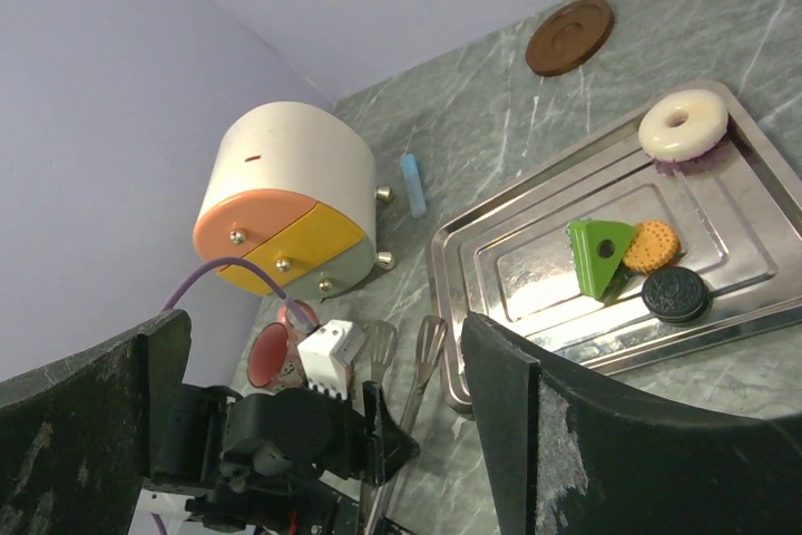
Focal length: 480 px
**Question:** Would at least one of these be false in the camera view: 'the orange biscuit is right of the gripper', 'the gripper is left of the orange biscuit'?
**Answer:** no

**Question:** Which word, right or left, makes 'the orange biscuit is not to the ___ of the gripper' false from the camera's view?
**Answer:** right

